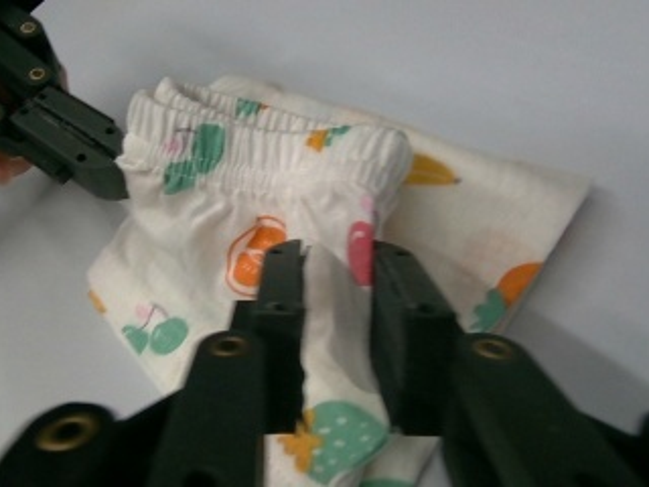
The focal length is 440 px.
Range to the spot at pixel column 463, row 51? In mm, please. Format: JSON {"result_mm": 177}
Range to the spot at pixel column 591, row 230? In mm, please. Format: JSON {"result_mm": 126}
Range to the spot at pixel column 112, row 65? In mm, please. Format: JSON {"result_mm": 303}
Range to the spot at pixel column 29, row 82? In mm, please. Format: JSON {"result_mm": 148}
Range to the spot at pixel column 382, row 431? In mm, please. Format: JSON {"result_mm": 113}
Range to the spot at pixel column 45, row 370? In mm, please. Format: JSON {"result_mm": 183}
